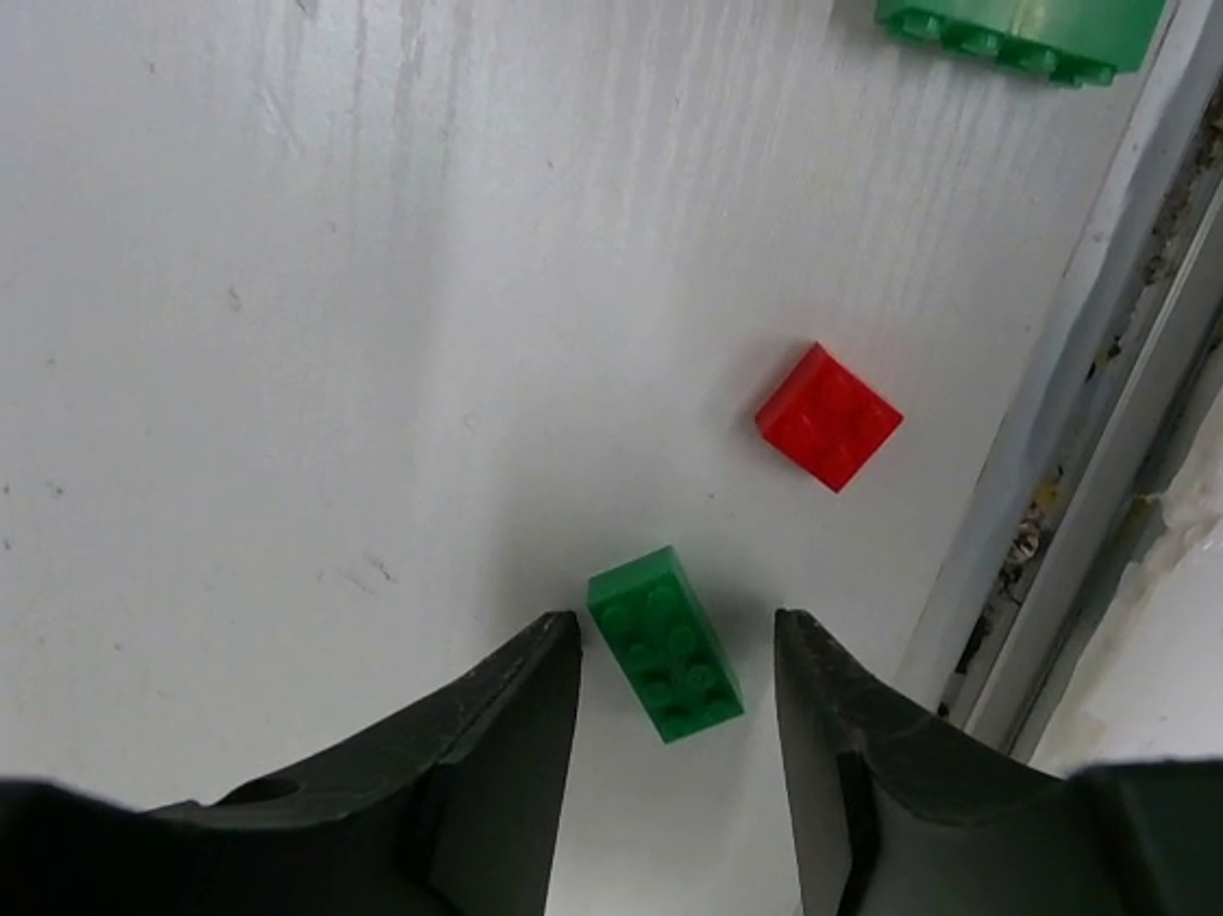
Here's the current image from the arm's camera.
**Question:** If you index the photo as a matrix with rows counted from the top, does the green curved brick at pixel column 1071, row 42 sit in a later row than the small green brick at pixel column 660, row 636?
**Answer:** no

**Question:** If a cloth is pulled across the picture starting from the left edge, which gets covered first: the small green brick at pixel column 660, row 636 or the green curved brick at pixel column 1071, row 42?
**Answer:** the small green brick

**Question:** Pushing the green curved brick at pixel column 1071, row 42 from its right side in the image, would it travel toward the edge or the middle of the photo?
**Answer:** the middle

